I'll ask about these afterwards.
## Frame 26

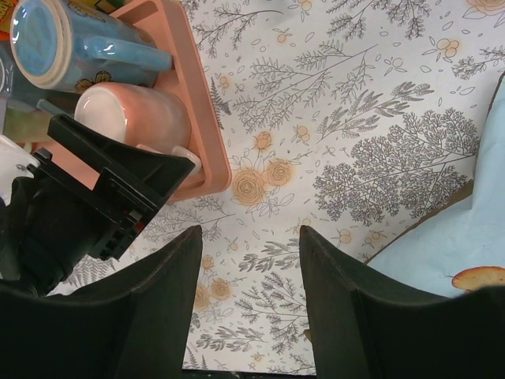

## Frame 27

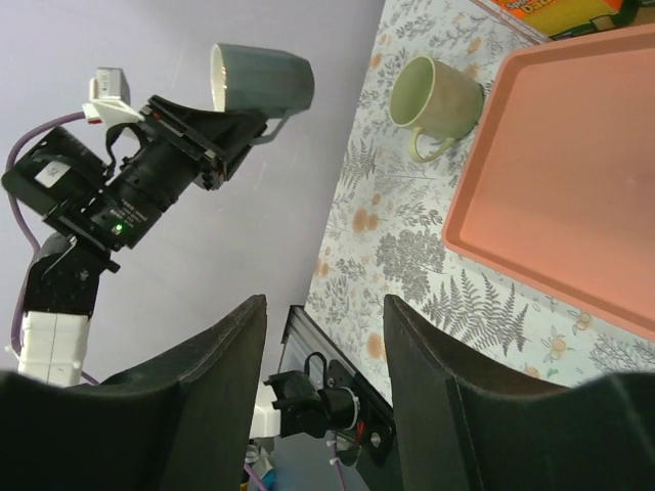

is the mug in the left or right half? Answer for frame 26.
Left
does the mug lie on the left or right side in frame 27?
Right
